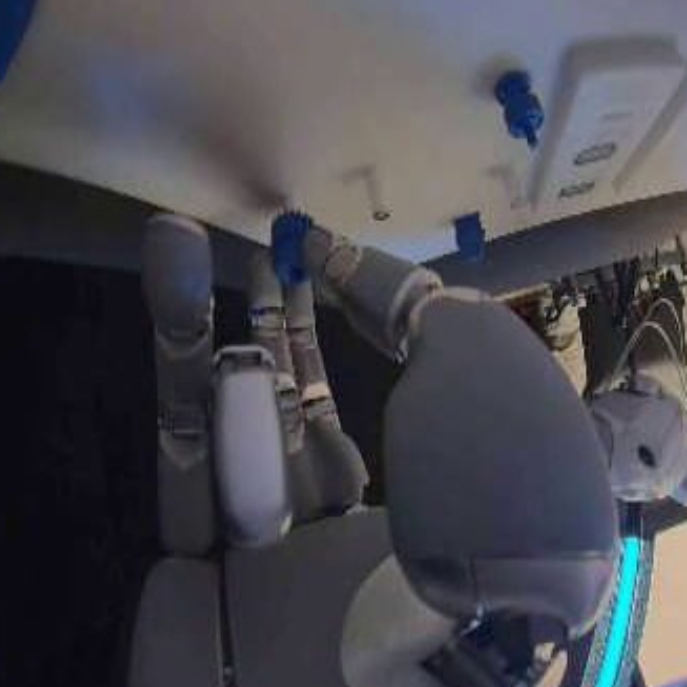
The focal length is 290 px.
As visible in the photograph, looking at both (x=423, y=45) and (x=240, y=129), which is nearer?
(x=423, y=45)

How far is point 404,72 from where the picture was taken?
7.0 cm

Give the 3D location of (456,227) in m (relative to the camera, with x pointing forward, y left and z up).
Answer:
(0.178, -0.077, 0.064)

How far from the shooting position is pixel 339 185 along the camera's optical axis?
0.126m

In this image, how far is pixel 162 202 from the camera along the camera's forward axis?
10.2 centimetres

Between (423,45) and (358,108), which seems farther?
(358,108)

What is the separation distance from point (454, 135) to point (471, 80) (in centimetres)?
2.7

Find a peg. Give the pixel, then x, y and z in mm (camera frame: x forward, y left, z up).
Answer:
(517, 101), at (71, -58, 67)

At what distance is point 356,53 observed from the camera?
6.3cm

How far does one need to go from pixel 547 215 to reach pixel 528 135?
13.9 cm

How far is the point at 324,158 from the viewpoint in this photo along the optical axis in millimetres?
105

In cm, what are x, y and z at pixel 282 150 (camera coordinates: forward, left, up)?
(9.6, 2.4, 5.8)

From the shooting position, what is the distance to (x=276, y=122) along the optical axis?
8.2cm

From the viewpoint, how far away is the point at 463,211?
6.55 inches

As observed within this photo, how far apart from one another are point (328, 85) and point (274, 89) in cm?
1.6

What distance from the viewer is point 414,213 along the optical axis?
0.538 feet

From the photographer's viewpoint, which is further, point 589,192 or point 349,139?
point 589,192

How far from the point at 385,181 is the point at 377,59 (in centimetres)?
6.4
